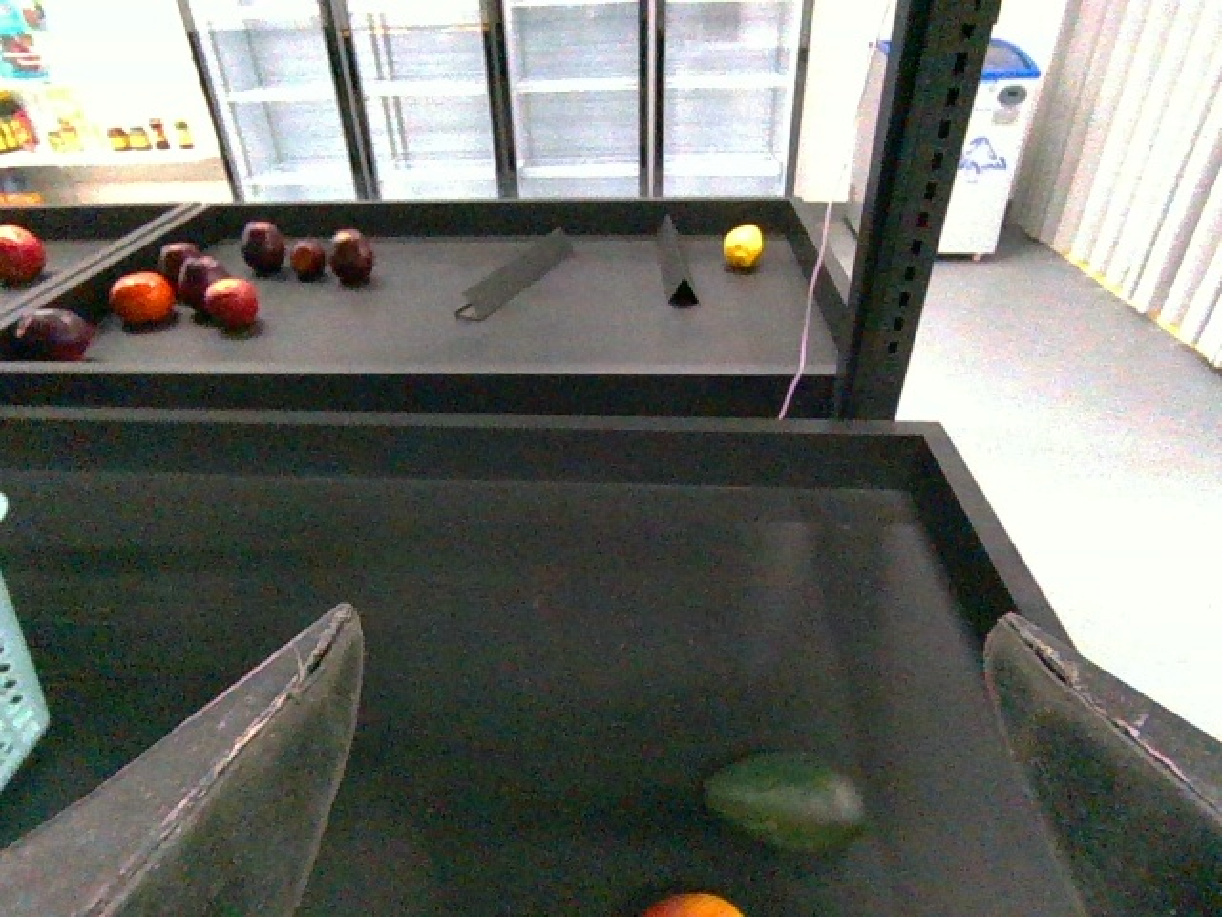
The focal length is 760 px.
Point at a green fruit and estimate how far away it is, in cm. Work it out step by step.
Position in the image: (787, 799)
Edge pixels: (727, 768), (858, 834)
Size in pixels = √((858 − 727)² + (834 − 768)²) = 147 px
Physical size ≈ 8.5 cm
Depth = focal length × physical size ÷ size in pixels = 760 × 8.5 ÷ 147 = 43.9 cm
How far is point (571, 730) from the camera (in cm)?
55.0
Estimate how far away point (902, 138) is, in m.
0.65
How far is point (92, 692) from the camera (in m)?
0.58
